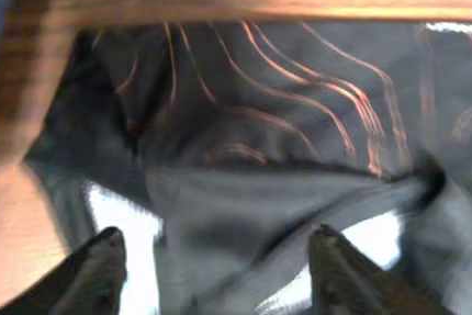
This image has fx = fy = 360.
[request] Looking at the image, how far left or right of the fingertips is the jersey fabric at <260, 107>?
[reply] Right 0.7 inches
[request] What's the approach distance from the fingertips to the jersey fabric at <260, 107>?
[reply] 2.7 inches
